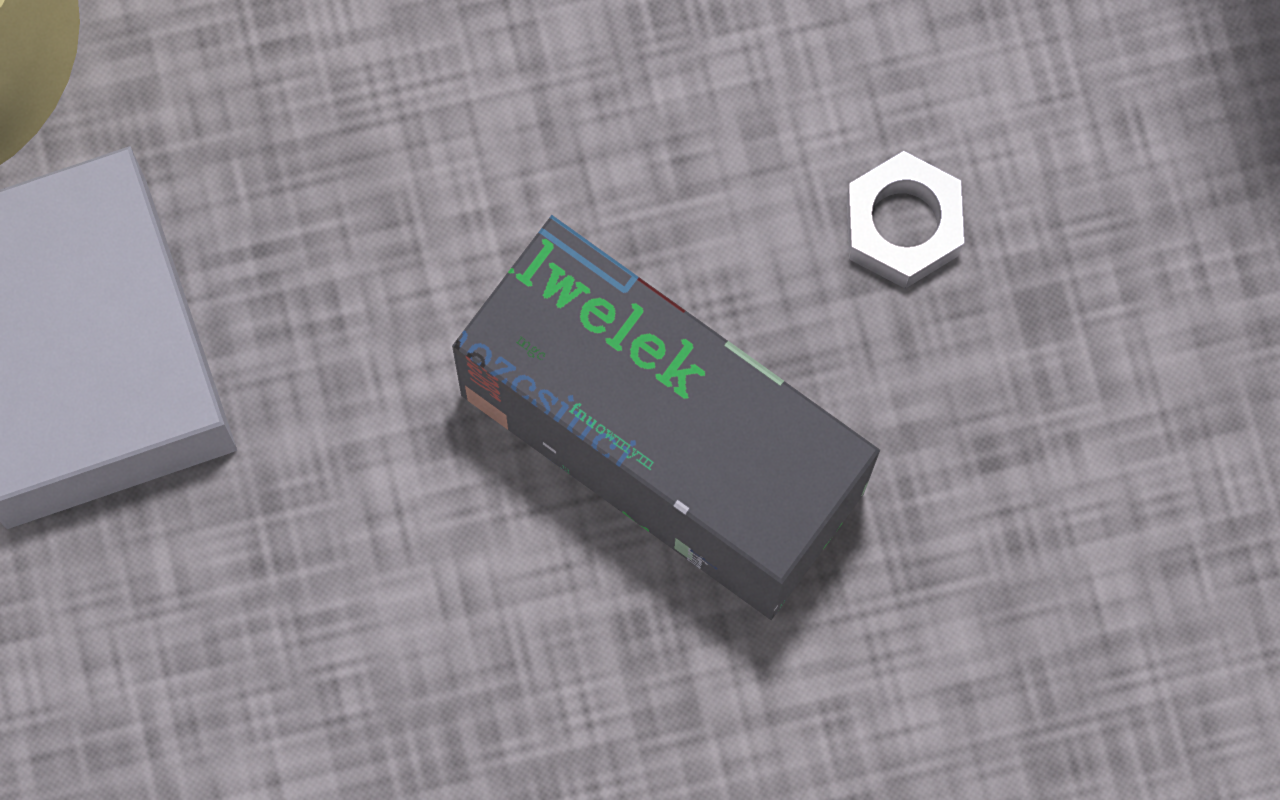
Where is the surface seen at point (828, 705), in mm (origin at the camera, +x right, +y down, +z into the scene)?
(43, 70, 901)

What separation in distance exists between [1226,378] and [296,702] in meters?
0.228

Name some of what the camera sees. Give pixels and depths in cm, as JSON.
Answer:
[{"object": "nut", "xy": [921, 186], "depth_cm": 91.4}]

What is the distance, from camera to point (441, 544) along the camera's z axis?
2.977ft

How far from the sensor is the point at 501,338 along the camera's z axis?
85.8 cm

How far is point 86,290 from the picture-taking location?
2.899 feet

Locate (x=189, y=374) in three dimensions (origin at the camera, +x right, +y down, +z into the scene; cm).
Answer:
(-10.1, -0.6, 88.0)

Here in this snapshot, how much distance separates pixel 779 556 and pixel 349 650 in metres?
0.113

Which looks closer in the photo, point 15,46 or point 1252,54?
point 15,46

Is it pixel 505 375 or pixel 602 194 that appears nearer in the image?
pixel 505 375

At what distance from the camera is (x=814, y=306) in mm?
919

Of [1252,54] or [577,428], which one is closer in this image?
[577,428]

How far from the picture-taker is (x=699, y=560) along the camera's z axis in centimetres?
89.5

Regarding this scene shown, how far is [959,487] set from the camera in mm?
911

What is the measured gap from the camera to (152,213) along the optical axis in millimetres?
888

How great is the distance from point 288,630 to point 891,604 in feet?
0.455

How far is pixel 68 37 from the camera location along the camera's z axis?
91.6 centimetres
